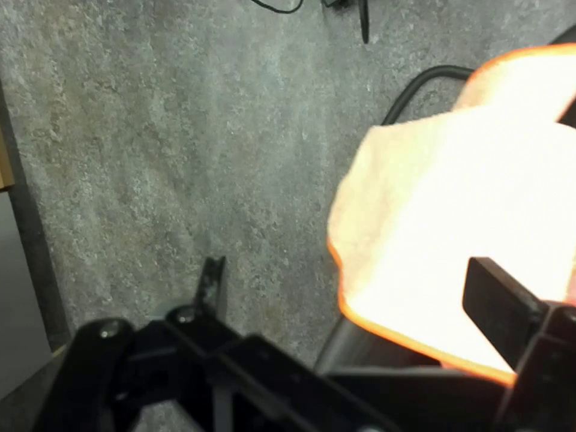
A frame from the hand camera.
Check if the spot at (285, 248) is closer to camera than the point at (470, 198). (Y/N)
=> N
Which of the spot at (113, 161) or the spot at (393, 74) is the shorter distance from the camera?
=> The spot at (393, 74)
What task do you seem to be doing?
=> I seem to be handling a cloth, perhaps to pick it up, move it or fold it.
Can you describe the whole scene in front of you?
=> I'm looking down at a mottled grey surface, with black gripper parts along the bottom of the view. A pale, overexposed cloth with orange edging lies on the right, near some black tubing or cable. There is a thin black cord at the top and a light grey or white flat surface at the left edge.
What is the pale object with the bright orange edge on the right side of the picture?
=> A cloth or towel
